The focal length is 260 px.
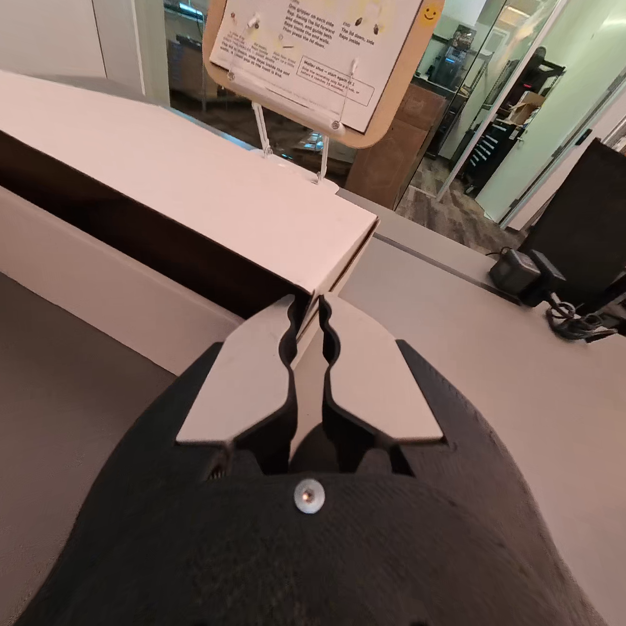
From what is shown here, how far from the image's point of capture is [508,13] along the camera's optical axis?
346.5 cm

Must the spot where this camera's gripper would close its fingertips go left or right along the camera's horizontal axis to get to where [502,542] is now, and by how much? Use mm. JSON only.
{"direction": "right", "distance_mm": 33}

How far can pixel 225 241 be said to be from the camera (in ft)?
0.388

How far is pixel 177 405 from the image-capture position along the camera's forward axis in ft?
0.238

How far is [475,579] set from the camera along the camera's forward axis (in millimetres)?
40

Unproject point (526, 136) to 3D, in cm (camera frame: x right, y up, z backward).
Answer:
(298.4, 247.7, -367.8)

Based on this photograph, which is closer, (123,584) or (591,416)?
(123,584)

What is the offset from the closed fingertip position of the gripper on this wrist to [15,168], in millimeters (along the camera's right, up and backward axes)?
(-239, 108, -67)

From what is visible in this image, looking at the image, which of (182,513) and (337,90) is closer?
(182,513)

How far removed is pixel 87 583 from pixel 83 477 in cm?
16.6

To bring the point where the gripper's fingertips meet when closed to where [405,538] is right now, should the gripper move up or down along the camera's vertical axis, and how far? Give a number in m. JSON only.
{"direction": "down", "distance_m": 0.046}

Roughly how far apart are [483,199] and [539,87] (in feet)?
5.672

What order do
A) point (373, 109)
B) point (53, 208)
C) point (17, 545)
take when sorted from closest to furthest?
point (17, 545) < point (53, 208) < point (373, 109)

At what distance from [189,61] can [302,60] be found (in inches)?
144.80

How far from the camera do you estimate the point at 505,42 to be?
11.755ft

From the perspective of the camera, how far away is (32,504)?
14.4 centimetres

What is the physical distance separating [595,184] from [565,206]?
0.101 metres

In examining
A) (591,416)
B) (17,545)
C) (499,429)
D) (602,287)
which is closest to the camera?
(17,545)

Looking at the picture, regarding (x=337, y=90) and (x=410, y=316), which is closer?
(x=410, y=316)

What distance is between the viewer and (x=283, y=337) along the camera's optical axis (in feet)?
0.320

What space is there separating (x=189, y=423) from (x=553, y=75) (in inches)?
241.34

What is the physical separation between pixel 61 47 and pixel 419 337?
12.310 ft

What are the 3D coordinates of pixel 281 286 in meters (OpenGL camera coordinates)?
(-0.024, 0.021, -0.202)

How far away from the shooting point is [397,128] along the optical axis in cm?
232.4

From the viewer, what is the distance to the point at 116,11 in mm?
2291

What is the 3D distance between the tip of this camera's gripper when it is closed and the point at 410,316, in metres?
0.268

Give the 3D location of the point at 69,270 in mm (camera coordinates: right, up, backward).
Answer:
(-162, 28, -175)
